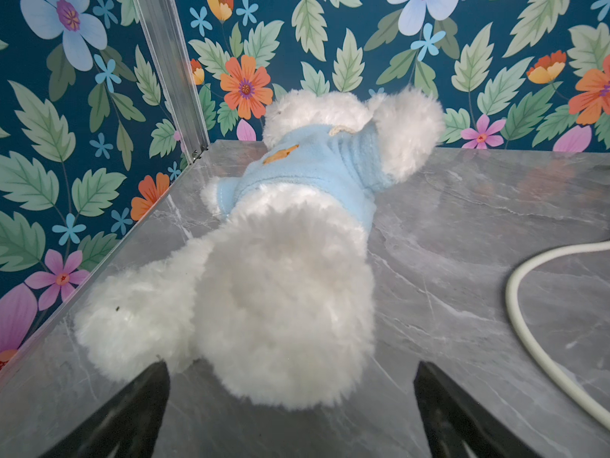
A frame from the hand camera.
Q: What distance is point (565, 15) from the camera at in centimetres? Leave out the unit.
A: 30.8
Q: What distance is point (424, 149) from the camera at in centimetres? Leave out the unit.
A: 16.2
Q: What distance is point (533, 78) from the camera at in centimetres? Leave out the unit.
A: 34.6
Q: What distance is point (312, 133) from the camera at in centimetres? Leave out the unit.
A: 21.4
Q: What distance is point (69, 226) from the camera at in centimetres? Leave out the unit.
A: 26.8
Q: What distance is point (218, 28) from the camera at in centimetres? Leave out the unit.
A: 37.0
Q: What's the distance from my viewpoint to point (258, 195) in centimetres? Leave out the unit.
A: 16.6
Q: Straight-line distance, point (258, 195) to point (533, 78) in centimetres? Leave out the unit.
A: 40.9
